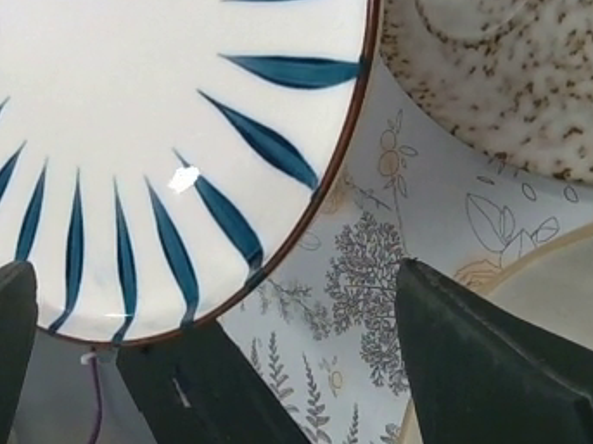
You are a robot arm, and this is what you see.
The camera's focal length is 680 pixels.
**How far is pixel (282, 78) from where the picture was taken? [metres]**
Somewhere near 0.166 m.

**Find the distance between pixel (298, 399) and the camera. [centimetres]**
That's 34.3 cm.

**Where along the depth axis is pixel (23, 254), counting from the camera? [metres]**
I'd estimate 0.225 m.

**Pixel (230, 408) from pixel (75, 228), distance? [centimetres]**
21.6 cm

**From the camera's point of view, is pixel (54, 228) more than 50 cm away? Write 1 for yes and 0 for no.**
0

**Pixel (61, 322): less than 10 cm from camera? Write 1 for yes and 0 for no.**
0

